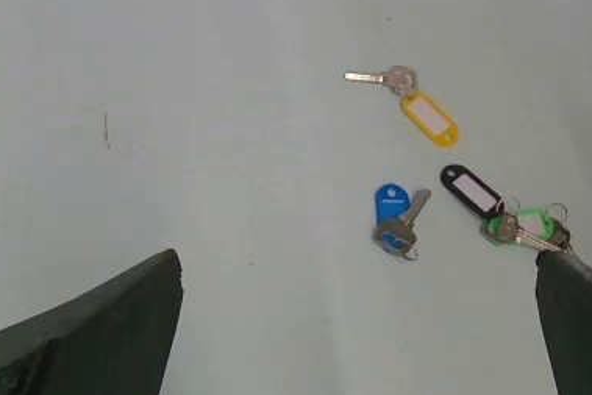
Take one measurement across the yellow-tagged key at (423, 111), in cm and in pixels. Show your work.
Physical span ≈ 4.8 cm
Edges: (407, 94), (454, 144)
Span in pixels = sqrt((454 - 407)^2 + (144 - 94)^2) = 69 px
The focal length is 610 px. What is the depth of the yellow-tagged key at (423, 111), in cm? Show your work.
Distance = focal length * physical span / span in pixels = 610 * 4.8 / 69 = 42.4 cm
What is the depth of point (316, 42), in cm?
43.6
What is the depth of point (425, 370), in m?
0.35
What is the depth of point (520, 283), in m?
0.39
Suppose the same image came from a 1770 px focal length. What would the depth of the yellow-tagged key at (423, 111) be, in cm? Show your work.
Distance = focal length * physical span / span in pixels = 1770 * 4.8 / 69 = 123.1 cm
